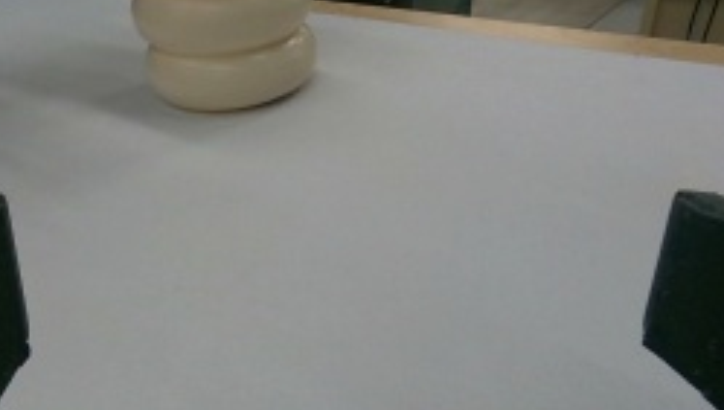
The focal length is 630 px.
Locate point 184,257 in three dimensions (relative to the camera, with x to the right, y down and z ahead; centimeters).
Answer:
(-6.9, 2.0, 23.7)

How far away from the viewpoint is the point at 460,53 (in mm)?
422

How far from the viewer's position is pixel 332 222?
25.6 centimetres

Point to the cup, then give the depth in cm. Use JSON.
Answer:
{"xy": [219, 1], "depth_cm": 32.0}

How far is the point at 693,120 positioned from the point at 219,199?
0.748 feet

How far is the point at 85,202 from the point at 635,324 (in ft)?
0.73

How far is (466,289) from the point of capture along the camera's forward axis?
8.61 inches

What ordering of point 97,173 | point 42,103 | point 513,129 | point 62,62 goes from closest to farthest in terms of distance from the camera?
point 97,173, point 513,129, point 42,103, point 62,62

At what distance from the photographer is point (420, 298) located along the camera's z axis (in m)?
0.21

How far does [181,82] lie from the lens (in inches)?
13.53

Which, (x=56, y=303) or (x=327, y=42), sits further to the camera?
(x=327, y=42)

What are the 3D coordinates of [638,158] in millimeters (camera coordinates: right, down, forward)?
(119, -20, 291)

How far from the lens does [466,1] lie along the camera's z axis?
88.56 inches

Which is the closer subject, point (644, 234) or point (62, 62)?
point (644, 234)

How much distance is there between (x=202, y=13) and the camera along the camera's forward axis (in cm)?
32.0

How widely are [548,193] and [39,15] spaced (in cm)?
50.7

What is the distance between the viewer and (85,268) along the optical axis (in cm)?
23.2

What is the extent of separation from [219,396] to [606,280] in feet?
0.44
